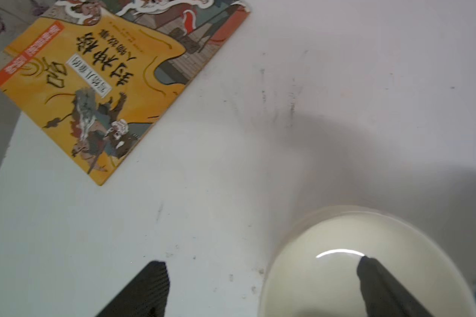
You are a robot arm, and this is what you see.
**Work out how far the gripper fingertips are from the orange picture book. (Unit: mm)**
269

